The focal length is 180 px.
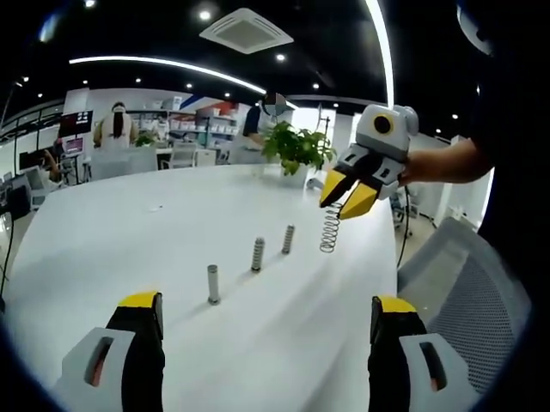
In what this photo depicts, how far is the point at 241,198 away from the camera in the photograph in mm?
606

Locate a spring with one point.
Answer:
(328, 231)

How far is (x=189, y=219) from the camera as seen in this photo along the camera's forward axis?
0.41 m

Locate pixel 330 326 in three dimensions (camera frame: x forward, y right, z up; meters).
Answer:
(0.185, 0.071, -0.140)

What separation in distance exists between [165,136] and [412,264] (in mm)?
5086

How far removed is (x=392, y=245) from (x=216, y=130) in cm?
520.4

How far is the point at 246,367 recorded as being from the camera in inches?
4.95

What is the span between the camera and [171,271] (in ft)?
0.77

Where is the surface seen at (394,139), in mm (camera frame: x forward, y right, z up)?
(176, 151, 92)

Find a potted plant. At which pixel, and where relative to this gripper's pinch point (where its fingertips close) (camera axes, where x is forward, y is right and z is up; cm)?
(297, 151), offset (73.2, 11.9, 36.0)

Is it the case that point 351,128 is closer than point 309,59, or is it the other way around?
point 309,59

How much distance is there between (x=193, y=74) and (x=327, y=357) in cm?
560.8

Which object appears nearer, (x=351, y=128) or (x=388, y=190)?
(x=388, y=190)

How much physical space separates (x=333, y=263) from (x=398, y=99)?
4.72 m

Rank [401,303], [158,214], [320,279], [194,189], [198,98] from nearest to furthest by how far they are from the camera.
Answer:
[401,303], [320,279], [158,214], [194,189], [198,98]

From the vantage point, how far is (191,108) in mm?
4064

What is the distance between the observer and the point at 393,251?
1.257 ft

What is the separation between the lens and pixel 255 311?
20.0 centimetres

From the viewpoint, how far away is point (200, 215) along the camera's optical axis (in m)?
0.44
